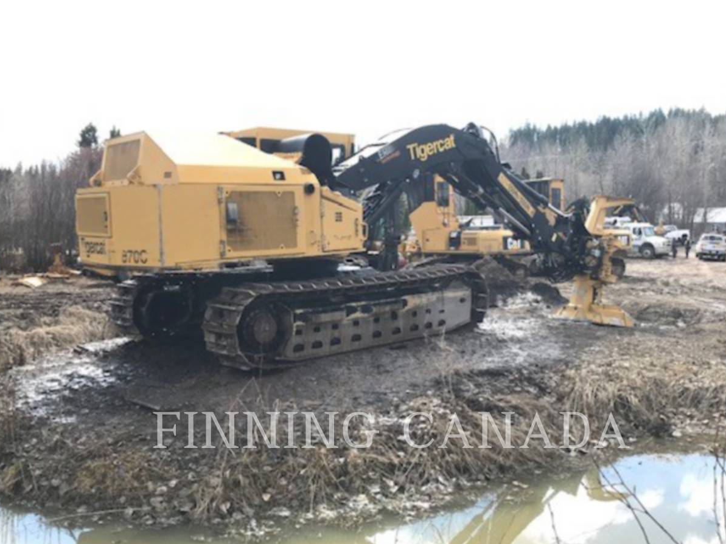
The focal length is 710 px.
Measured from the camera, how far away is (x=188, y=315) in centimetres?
989

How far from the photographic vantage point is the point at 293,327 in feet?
28.8

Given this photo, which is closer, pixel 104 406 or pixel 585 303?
pixel 104 406

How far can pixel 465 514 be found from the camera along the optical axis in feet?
19.2

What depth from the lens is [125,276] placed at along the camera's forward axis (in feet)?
29.5

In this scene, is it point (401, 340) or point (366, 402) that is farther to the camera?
point (401, 340)

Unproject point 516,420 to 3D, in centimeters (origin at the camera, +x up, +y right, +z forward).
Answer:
(-153, 159, 727)

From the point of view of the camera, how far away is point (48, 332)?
1233cm

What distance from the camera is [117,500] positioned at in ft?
19.4

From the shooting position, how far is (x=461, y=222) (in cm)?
2341

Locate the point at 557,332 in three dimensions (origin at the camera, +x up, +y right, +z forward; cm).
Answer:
(-98, 315, 1140)

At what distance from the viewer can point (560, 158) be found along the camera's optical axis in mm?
76847

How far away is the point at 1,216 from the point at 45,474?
22.7m

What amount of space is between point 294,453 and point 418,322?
443 centimetres

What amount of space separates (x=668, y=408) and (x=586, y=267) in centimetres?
479

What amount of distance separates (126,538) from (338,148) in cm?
667

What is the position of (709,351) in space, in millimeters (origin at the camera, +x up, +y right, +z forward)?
(-1121, 4881, 9864)

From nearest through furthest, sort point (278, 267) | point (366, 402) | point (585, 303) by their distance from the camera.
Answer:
point (366, 402) → point (278, 267) → point (585, 303)

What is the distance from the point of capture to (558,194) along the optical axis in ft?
73.3

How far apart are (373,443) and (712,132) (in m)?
78.9

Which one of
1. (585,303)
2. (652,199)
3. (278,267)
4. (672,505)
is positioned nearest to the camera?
(672,505)

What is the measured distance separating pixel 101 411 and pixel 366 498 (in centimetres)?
322

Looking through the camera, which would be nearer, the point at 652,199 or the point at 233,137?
the point at 233,137
